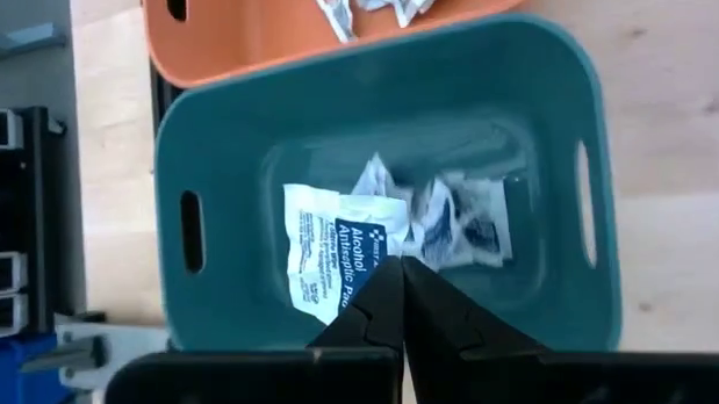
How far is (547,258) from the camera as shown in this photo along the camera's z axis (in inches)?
7.73

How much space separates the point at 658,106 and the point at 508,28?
0.10 m

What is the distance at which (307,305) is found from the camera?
9.48 inches

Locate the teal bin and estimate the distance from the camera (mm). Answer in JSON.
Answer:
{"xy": [221, 129], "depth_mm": 225}

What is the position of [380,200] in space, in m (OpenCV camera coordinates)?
(0.012, -0.001, 0.210)

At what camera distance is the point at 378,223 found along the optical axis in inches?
8.25

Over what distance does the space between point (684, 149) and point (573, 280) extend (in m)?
0.09

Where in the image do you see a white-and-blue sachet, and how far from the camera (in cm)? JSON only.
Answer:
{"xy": [325, 246], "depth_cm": 22.8}

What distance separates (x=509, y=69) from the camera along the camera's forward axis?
17.2cm

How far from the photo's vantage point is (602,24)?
0.19 metres

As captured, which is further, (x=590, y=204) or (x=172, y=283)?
(x=172, y=283)

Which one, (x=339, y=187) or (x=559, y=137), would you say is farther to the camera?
(x=339, y=187)

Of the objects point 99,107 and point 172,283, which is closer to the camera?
point 172,283

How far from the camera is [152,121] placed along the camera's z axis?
0.31m

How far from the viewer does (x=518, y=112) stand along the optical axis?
0.20 meters

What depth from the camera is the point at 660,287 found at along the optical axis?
0.18 meters

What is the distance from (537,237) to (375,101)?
0.12 m

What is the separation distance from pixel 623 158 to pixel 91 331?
39.4 cm

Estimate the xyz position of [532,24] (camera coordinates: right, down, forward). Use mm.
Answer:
(64, -65, 137)
